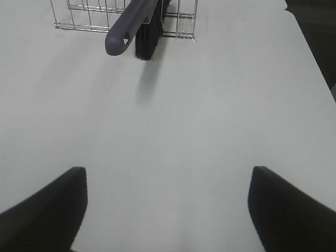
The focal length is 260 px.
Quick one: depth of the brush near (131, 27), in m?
Around 0.407 m.

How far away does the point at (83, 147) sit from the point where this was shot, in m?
Around 0.393 m.

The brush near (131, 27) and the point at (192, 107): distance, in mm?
Around 164 mm.

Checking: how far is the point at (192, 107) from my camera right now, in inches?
Around 17.9 in.

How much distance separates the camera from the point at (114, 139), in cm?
Around 40.5 cm.

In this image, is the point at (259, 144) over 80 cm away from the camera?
No.

